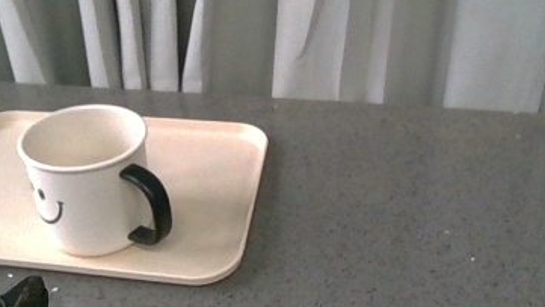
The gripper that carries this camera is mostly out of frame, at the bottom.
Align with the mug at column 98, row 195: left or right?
left
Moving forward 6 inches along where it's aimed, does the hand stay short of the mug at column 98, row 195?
Yes.
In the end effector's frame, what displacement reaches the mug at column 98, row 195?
Left: 4.4 inches, down: 6.3 inches, forward: 10.8 inches.
